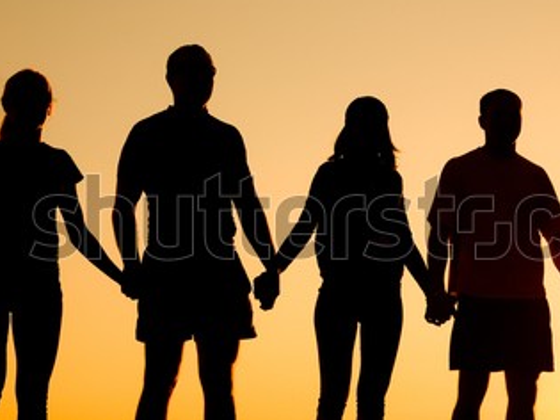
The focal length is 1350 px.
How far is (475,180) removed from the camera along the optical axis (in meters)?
9.56

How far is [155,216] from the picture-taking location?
834 cm

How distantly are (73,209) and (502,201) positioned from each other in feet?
9.93

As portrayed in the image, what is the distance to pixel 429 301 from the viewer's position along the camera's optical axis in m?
9.57

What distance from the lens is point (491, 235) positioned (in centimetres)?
951

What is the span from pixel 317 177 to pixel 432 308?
126 cm

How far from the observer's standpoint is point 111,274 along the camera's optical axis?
847 centimetres

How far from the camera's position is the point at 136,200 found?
8429mm

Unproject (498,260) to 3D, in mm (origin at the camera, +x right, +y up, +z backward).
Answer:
(1536, -356, -9463)

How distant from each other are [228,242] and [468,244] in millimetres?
2037

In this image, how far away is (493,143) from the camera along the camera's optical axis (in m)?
9.54

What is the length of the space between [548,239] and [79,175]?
340 centimetres

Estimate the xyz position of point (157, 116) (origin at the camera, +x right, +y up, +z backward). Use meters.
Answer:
(-0.76, 0.58, -8.42)

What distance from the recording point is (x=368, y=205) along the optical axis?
922 cm

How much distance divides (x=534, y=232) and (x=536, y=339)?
30.5 inches

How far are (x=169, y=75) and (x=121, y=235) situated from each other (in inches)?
40.7

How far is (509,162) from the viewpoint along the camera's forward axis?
9.55m

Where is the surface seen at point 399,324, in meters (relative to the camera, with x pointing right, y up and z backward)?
(0.80, -0.77, -9.07)
